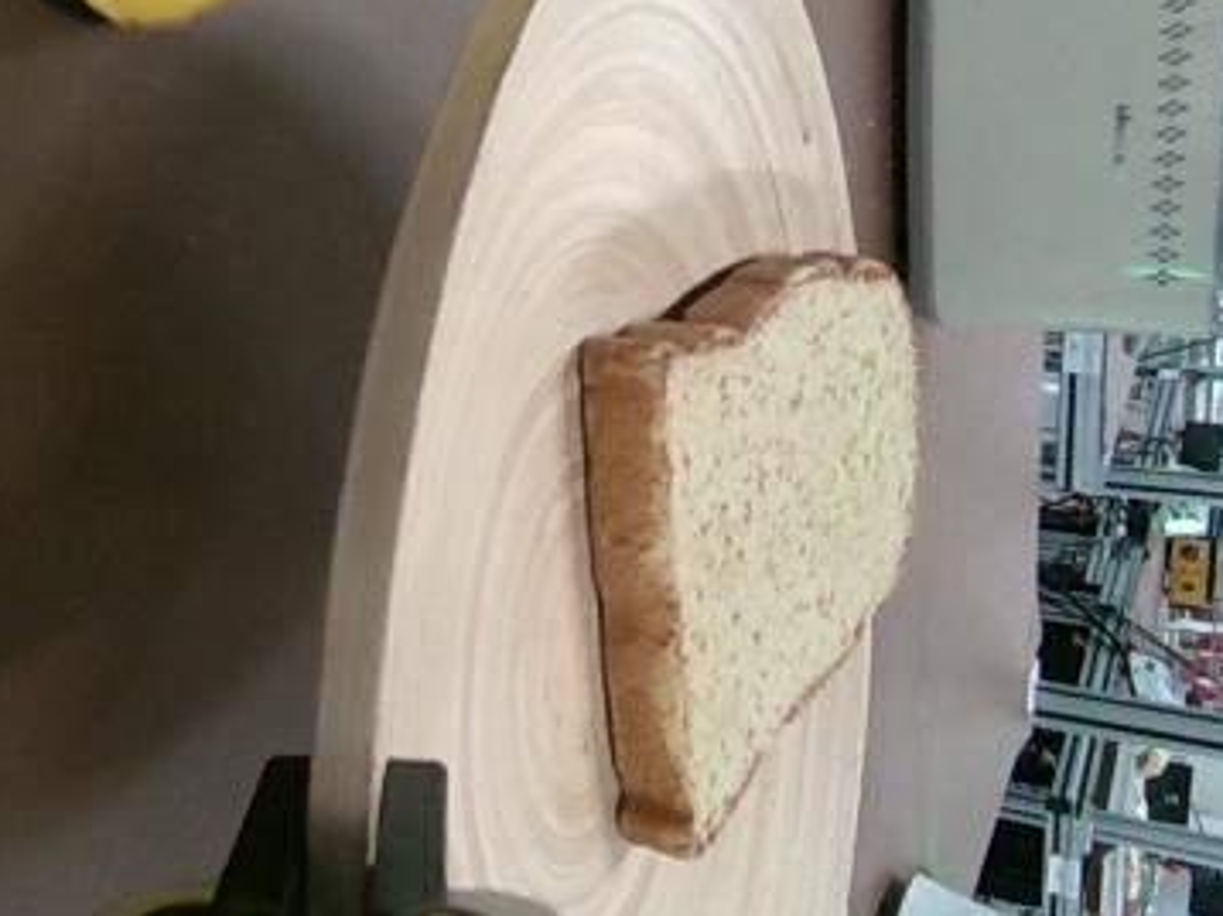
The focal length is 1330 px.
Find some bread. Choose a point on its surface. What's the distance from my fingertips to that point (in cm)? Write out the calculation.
Where the fingertips would meet: at (348, 888), depth ≈ 16.4 cm
Bread: at (749, 415), depth ≈ 28.4 cm
Forward = object depth - fingertip depth = 28.4 - 16.4 = 12.0 cm
Right of the fingertips ≈ 7.9 cm
Down from the fingertips ≈ -5.6 cm
Total distance = √(forward² + right² + down²) = √(12.0² + 7.9² + (-5.6)²) = 15.4 cm
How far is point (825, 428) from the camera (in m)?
0.32
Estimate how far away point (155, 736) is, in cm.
27.5
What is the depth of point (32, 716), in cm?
24.7
